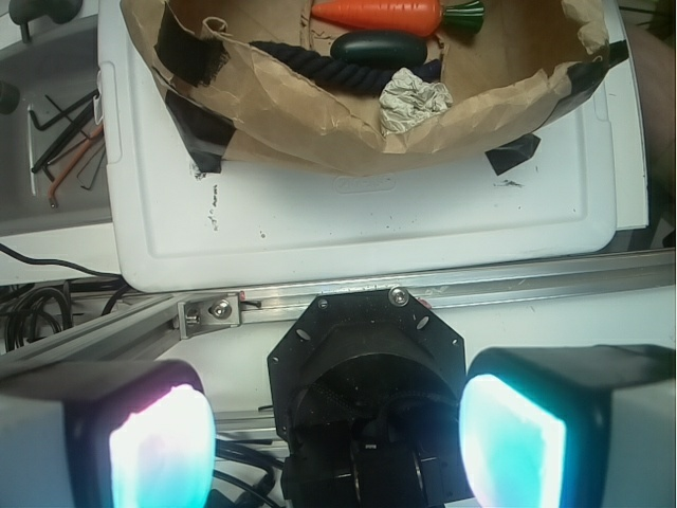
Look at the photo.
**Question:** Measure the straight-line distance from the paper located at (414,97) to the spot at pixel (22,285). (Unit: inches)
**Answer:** About 15.3 inches.

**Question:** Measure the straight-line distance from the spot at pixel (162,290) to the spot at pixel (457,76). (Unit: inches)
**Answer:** About 11.2 inches.

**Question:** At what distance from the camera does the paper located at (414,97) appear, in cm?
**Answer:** 23.0 centimeters.

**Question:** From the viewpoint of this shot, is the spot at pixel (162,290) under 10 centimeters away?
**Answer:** nope

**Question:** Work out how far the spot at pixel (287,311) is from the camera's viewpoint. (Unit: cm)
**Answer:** I'd estimate 28.5 centimeters.

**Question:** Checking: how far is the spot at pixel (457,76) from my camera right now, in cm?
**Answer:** Maybe 25.1 centimeters.

